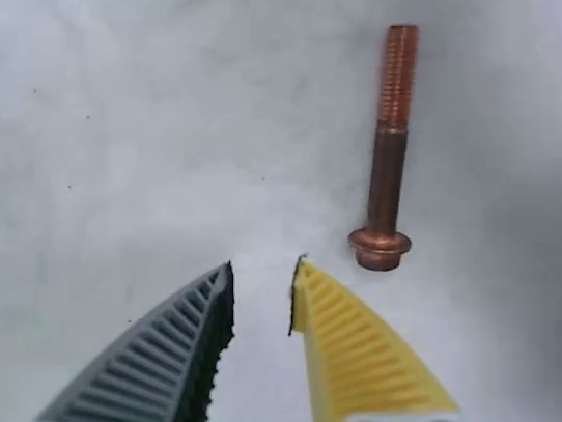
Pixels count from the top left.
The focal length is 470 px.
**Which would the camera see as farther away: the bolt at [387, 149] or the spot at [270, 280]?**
The spot at [270, 280].

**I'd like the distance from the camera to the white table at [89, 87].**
16.7 centimeters.

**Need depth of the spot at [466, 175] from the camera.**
16.9 centimeters.

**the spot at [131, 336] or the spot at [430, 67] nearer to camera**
The spot at [131, 336].

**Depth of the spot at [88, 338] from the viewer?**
19.7 centimeters.

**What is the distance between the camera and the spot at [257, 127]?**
16.8 centimeters.

